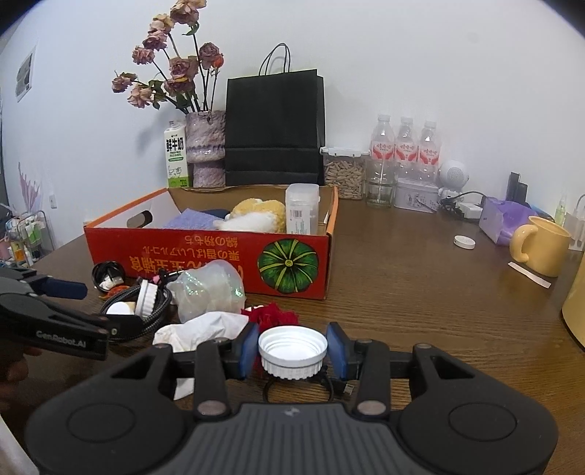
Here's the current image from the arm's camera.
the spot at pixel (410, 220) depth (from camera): 52.9cm
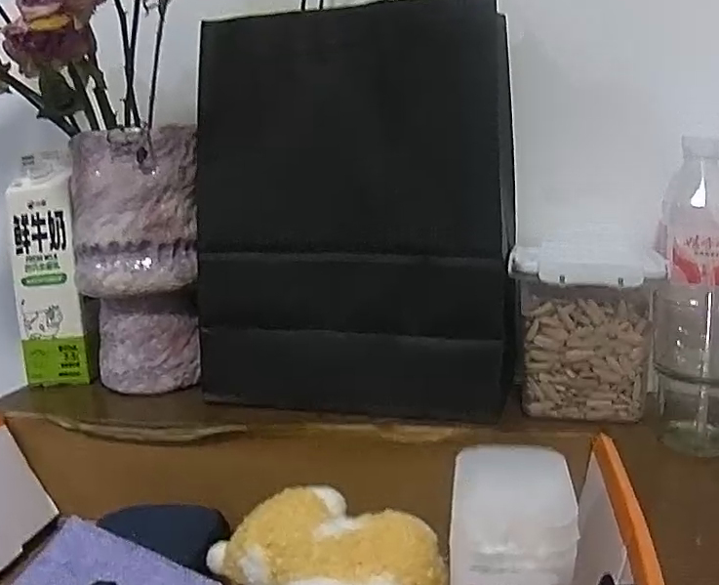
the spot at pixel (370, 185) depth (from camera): 56.1cm
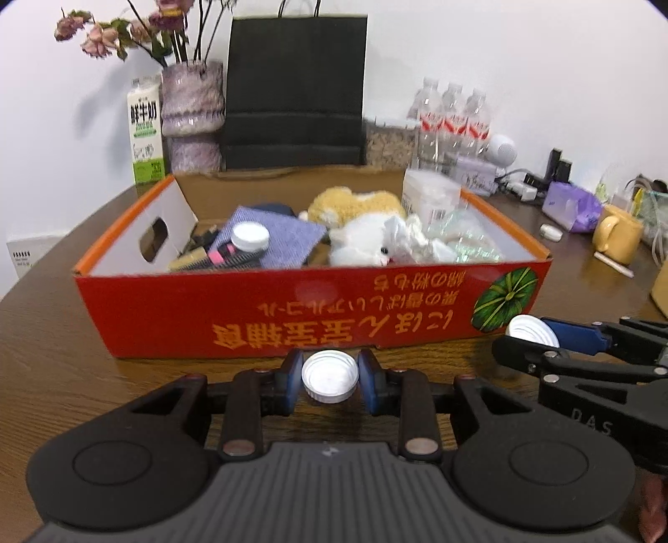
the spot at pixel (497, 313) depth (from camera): 21.1cm
